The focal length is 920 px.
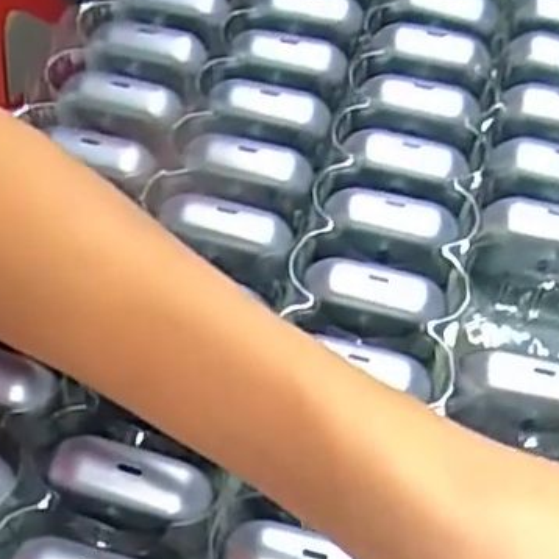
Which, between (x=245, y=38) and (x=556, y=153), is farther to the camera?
(x=245, y=38)

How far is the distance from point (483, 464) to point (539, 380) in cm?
14.2

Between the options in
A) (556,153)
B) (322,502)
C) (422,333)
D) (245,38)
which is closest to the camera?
(322,502)

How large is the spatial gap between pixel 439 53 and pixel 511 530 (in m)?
0.316

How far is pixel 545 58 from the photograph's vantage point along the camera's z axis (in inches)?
18.29

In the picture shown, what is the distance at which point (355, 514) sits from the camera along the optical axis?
0.215m

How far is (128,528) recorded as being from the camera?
0.310 meters

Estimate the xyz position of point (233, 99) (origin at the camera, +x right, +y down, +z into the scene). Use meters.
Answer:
(-0.022, -0.083, 0.433)

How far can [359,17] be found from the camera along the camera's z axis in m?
0.473

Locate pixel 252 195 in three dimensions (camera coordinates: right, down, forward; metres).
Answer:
(-0.012, -0.036, 0.404)

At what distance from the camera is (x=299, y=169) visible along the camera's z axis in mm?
407

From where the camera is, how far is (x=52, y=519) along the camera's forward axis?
1.020 feet

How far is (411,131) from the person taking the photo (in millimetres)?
425

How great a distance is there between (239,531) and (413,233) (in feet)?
0.506

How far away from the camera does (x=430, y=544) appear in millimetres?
199

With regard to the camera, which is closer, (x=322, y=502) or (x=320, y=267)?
(x=322, y=502)

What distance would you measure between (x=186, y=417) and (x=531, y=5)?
32.9cm

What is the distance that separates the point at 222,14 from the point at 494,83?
140 mm

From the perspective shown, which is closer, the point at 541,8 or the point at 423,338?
the point at 423,338

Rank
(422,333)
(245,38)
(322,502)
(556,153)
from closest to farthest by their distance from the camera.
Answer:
(322,502) < (422,333) < (556,153) < (245,38)

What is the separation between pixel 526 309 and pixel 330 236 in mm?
91

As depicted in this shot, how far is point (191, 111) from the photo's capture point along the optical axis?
0.422 m

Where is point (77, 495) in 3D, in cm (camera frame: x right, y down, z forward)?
(-6.9, 7.4, 30.9)
